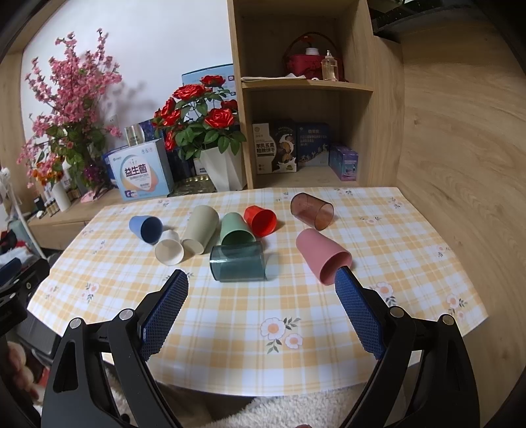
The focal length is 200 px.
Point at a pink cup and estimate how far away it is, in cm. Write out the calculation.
Position in the image: (324, 256)
Endpoints: (308, 266), (333, 241)
Span in pixels = sqrt((333 - 308)**2 + (266 - 241)**2) = 35 px
Physical span ~ 6.1 cm
Distance from the camera = focal length * physical span / span in pixels = 200 * 6.1 / 35 = 34.9 cm
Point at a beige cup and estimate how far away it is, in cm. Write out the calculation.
Position in the image: (203, 222)
Endpoints: (187, 223), (212, 235)
Span in pixels = sqrt((212 - 187)**2 + (235 - 223)**2) = 28 px
Physical span ~ 6.3 cm
Distance from the camera = focal length * physical span / span in pixels = 200 * 6.3 / 28 = 45.0 cm
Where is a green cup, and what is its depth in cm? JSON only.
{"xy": [229, 230], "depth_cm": 38.8}
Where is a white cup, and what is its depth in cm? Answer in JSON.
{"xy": [168, 249], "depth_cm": 40.6}
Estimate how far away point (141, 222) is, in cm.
45.0
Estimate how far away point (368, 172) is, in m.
0.631
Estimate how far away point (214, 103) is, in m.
0.634
